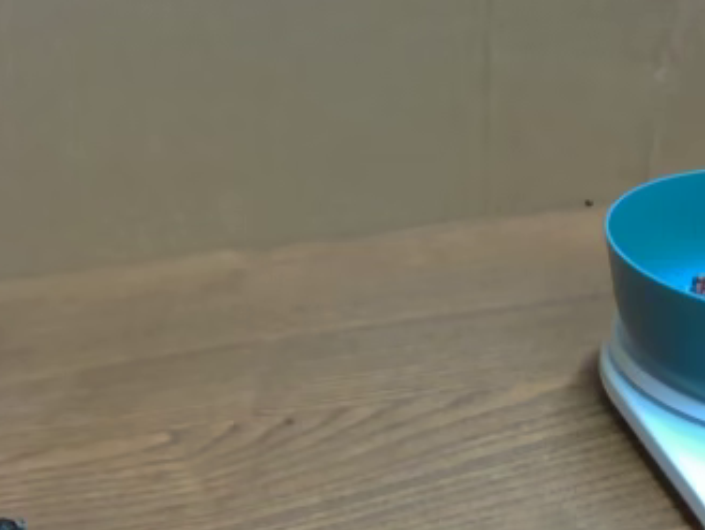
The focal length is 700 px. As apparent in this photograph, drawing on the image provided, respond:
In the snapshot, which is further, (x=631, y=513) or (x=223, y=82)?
(x=223, y=82)

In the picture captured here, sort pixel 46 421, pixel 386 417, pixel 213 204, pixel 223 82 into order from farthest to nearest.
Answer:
pixel 213 204
pixel 223 82
pixel 46 421
pixel 386 417

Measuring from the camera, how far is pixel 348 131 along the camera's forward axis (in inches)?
23.28

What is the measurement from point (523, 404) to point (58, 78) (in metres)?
0.429

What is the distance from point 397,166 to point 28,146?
30.2cm

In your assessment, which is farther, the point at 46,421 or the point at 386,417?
the point at 46,421

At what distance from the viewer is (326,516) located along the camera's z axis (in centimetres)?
32.6

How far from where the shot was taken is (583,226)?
1.928ft

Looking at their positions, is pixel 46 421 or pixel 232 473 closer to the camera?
pixel 232 473

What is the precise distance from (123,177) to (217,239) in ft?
0.306

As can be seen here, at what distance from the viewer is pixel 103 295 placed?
571 millimetres

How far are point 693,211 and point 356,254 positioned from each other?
27.4 centimetres

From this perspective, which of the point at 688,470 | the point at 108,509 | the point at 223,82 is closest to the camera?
the point at 688,470

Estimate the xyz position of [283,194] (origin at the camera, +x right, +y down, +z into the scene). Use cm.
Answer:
(-5.9, -6.0, 61.0)

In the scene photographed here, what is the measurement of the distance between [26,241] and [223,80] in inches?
8.81

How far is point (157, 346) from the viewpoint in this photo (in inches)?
19.17

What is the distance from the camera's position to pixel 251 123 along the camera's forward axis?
0.582 m

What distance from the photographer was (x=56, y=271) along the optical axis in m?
0.623

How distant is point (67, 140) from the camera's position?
1.896 feet

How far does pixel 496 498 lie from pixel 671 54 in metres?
0.434

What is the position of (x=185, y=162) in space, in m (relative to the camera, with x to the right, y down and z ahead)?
(-0.139, -0.085, 0.592)

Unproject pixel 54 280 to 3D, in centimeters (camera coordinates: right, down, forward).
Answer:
(-25.7, 1.4, 60.9)

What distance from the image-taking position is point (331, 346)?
462mm
